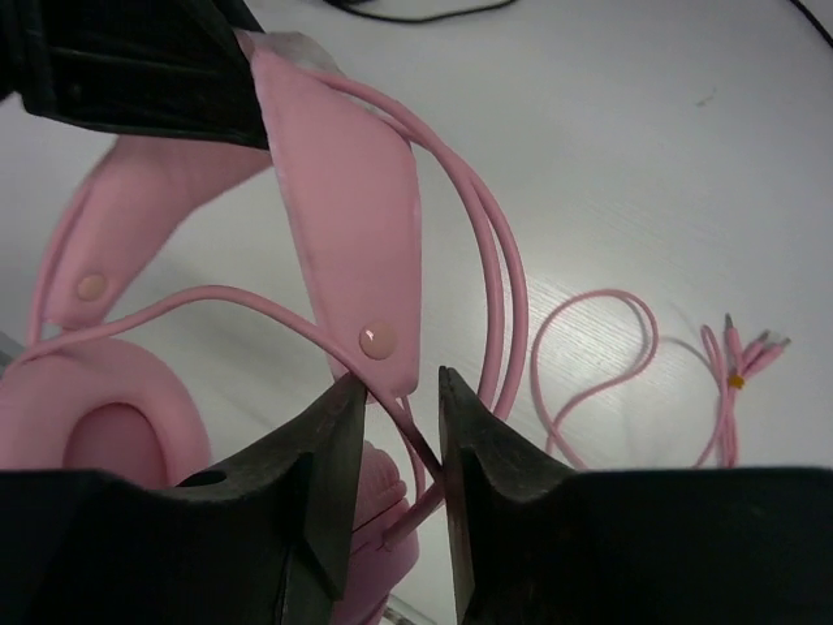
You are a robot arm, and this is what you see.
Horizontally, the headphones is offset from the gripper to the left.
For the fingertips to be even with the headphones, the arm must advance 13 mm.
